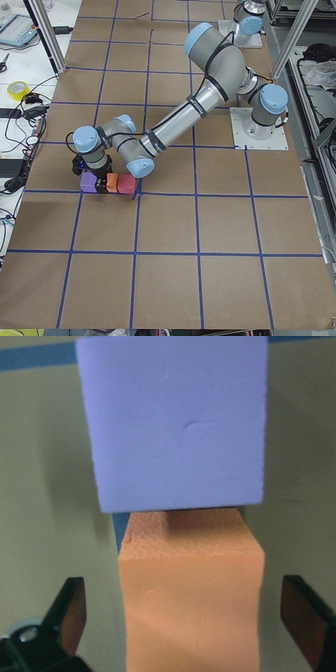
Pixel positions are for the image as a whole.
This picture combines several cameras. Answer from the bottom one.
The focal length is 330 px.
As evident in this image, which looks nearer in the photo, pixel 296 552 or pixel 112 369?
pixel 112 369

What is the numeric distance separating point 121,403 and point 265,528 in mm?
119

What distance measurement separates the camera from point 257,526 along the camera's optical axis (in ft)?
0.613

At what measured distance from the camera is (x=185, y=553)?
4.87 inches

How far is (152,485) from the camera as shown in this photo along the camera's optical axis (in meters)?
0.112

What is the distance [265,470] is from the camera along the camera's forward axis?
178 mm

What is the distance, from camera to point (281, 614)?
0.146 metres

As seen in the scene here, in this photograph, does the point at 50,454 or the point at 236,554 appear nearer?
the point at 236,554

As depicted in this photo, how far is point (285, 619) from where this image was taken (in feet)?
0.466

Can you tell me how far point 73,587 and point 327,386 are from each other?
0.153 metres

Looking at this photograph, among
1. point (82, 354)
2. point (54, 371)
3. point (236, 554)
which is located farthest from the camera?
point (54, 371)

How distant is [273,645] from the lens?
0.696ft

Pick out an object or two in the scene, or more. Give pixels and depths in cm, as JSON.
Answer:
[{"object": "purple cube", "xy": [175, 420], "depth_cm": 10.6}, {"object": "orange cube", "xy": [192, 602], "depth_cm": 12.8}]

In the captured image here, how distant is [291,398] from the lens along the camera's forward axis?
0.166 m

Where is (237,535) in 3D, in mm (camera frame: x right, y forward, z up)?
(29, 137, -13)

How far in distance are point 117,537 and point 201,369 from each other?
11.3 cm

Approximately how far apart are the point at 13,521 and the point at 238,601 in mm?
134

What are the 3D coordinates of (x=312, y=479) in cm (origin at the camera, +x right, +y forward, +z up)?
(7.8, 17.9, 1.3)
